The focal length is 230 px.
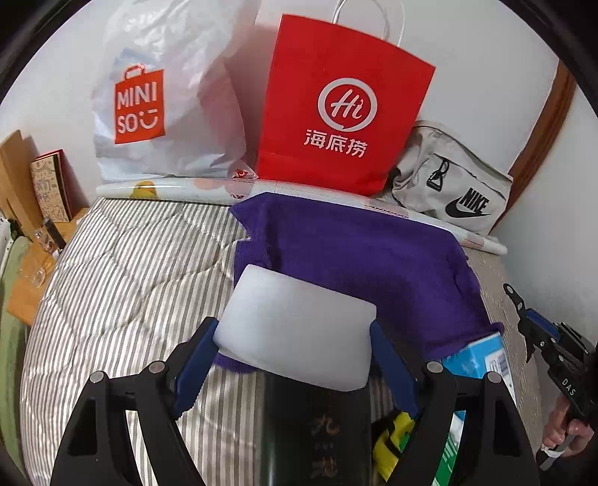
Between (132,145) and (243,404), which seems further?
(132,145)

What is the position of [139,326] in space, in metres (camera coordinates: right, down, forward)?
(-0.159, 0.069, 0.188)

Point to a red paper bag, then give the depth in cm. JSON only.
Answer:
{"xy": [344, 108], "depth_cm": 26.8}

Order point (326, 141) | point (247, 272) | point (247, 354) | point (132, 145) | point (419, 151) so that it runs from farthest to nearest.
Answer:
point (419, 151)
point (326, 141)
point (132, 145)
point (247, 272)
point (247, 354)

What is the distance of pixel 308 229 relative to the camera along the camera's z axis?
302mm

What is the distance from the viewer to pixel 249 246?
0.722 feet

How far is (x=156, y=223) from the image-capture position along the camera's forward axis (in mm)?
268

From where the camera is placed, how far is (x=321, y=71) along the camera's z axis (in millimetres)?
225

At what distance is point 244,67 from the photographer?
24.2 cm

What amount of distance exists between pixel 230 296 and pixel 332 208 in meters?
0.176

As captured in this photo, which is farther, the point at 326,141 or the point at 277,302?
the point at 326,141

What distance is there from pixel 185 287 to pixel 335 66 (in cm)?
32.8

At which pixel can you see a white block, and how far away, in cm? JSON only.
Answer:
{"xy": [299, 329], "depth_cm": 11.1}

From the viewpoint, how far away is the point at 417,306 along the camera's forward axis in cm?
27.1

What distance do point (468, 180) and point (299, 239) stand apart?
0.352 metres

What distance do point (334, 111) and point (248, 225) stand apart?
7.87 inches

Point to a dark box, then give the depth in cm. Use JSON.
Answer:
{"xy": [318, 423], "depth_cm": 12.3}

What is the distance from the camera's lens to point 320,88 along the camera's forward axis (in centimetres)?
24.4

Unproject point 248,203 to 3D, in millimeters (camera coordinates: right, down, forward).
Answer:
(-58, -68, 275)

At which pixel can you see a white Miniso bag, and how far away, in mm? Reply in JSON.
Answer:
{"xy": [150, 105], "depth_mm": 185}

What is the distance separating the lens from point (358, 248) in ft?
1.018
